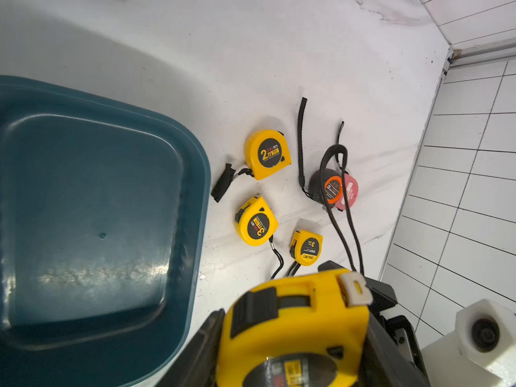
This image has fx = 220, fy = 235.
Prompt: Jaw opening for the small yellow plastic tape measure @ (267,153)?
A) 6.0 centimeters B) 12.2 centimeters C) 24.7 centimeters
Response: A) 6.0 centimeters

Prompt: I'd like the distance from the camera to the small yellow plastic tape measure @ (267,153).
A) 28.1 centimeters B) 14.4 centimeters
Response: A) 28.1 centimeters

